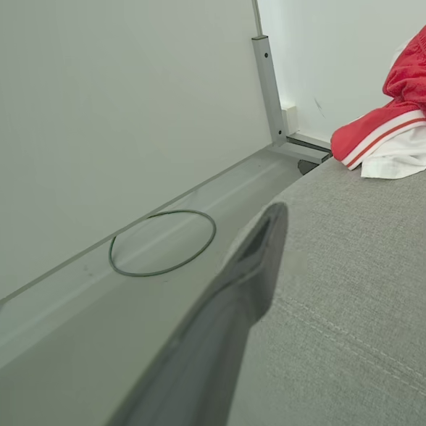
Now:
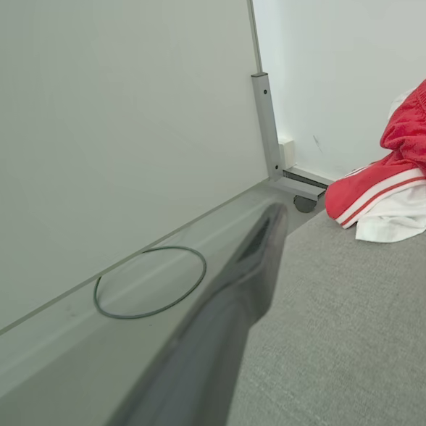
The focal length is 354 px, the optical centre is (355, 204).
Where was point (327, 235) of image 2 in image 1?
[334, 177]
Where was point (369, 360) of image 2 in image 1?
[376, 274]
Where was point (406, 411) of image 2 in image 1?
[410, 313]
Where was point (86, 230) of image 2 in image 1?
[99, 192]
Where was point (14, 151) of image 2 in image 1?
[25, 112]
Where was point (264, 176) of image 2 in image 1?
[267, 141]
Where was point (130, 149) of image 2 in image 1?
[136, 112]
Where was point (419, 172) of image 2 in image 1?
[420, 113]
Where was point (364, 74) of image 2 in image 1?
[365, 33]
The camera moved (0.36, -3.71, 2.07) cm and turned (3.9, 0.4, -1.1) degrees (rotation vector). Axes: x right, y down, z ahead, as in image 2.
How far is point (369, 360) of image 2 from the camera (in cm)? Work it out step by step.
In image 1: (376, 274)
Lens distortion: small
Without the rotation = (376, 274) rotated by (-3.9, -0.4, 1.1) degrees = (372, 300)
Shift in y = 300 - 360 = -60 px
Pixels from centre = 300 - 204 = 96 px
Depth = (focal length * move down - pixels from centre * move ahead) / shift = (354 * (-3.71) - 96 * 2.07) / (-60) = (-1313.34 - 198.72) / (-60) = -1512.06 / (-60) = 25.2 cm
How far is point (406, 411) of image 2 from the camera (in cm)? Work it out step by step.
In image 1: (410, 313)
Lens distortion: small
Without the rotation = (410, 313) rotated by (-3.9, -0.4, 1.1) degrees = (406, 341)
Shift in y = 341 - 411 = -70 px
Pixels from centre = 341 - 204 = 137 px
Depth = (focal length * move down - pixels from centre * move ahead) / shift = (354 * (-3.71) - 137 * 2.07) / (-70) = (-1313.34 - 283.59) / (-70) = -1596.93 / (-70) = 22.8 cm
